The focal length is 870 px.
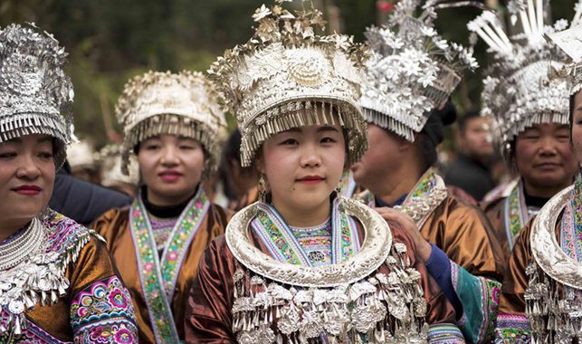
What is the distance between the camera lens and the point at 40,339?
3300 millimetres

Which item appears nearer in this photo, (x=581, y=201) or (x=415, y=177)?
(x=581, y=201)

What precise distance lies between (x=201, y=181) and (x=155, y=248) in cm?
63

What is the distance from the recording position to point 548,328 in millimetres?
3401

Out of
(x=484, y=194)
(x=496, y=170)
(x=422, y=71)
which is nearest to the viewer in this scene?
(x=422, y=71)

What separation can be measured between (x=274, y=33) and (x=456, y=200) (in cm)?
151

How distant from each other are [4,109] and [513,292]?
2175mm

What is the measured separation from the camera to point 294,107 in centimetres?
342

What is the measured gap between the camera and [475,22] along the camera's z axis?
4889mm

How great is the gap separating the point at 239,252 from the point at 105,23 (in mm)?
15233

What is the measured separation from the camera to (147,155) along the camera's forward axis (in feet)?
16.4

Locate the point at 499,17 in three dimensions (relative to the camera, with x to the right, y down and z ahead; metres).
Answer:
(1.22, -0.91, 5.11)

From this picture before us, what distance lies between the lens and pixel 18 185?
11.2ft

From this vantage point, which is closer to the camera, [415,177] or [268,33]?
[268,33]

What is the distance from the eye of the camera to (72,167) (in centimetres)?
826

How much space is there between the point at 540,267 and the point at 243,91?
1.38 metres

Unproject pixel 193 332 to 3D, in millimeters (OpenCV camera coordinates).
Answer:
(-372, 612, 3319)

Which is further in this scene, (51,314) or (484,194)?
(484,194)

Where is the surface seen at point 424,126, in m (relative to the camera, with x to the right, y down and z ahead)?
(0.73, -0.25, 4.75)

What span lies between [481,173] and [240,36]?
1431 centimetres

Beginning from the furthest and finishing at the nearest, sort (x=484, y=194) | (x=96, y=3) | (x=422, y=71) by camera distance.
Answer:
(x=96, y=3) > (x=484, y=194) > (x=422, y=71)

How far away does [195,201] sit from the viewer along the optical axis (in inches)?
199

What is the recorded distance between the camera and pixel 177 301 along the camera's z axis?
4.62 m
